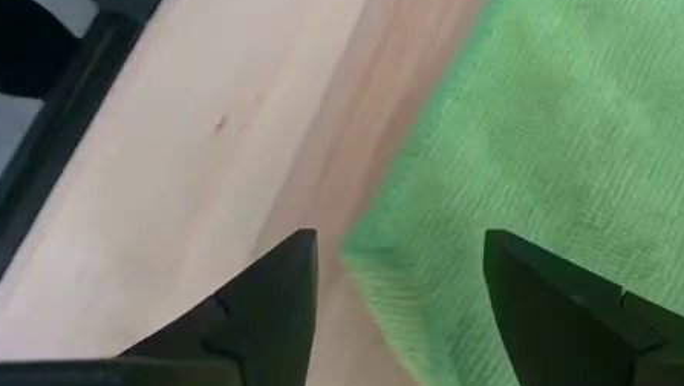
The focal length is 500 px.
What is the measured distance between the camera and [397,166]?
14.2 centimetres

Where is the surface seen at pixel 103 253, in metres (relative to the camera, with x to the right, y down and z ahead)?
(-0.072, 0.018, 0.156)

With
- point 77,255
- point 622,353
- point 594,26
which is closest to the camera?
point 622,353

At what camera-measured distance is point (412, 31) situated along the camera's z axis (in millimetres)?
148

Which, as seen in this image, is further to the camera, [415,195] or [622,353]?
[415,195]

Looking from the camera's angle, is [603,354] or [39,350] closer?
[603,354]

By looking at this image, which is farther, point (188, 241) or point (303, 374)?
point (188, 241)

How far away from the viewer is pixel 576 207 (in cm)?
13.0

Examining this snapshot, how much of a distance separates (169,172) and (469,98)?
9.4cm

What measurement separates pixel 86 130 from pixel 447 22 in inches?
4.77

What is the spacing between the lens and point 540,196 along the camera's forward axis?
0.132m

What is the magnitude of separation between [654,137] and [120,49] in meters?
0.166

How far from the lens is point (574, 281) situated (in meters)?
0.079

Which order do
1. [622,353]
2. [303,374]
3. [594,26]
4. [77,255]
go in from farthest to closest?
1. [77,255]
2. [594,26]
3. [303,374]
4. [622,353]

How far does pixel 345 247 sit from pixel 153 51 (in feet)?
0.303

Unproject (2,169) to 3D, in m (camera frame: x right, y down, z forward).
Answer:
(-0.113, -0.008, 0.169)

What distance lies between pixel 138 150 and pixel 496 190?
0.362 ft

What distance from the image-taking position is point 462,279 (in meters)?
0.133

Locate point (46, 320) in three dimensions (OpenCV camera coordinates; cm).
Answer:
(-8.9, 3.8, 15.6)

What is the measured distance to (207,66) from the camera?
0.161 meters

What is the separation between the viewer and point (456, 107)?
0.141 meters

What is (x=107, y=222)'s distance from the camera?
0.158 metres

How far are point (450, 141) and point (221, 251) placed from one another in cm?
7.4
